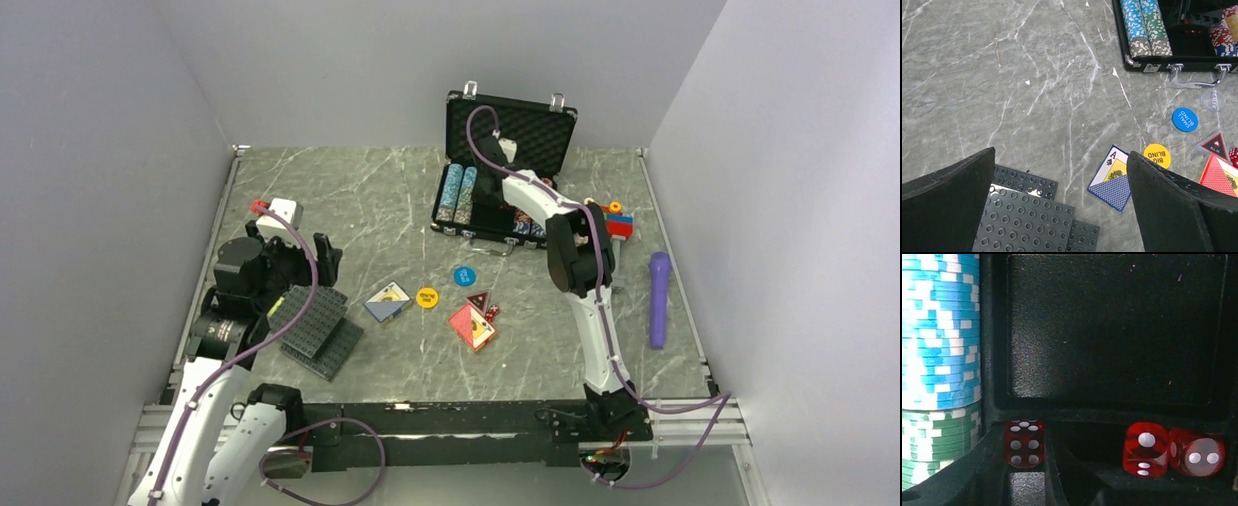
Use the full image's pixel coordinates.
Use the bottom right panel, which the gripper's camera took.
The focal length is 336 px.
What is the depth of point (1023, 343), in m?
0.155
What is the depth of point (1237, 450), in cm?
13.2
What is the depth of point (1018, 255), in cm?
14.7
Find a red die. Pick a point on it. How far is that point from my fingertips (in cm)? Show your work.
Where the fingertips would meet: at (1024, 433), depth ≈ 14.9 cm
Red die: at (1024, 440), depth ≈ 14.0 cm
Ahead = object depth - fingertip depth = 14.0 - 14.9 = -0.9 cm
Right of the fingertips ≈ 0.0 cm
Down from the fingertips ≈ 0.2 cm
Straight-line distance = sqrt(ahead^2 + right^2 + down^2) = sqrt((-0.9)^2 + 0.0^2 + 0.2^2) = 0.9 cm
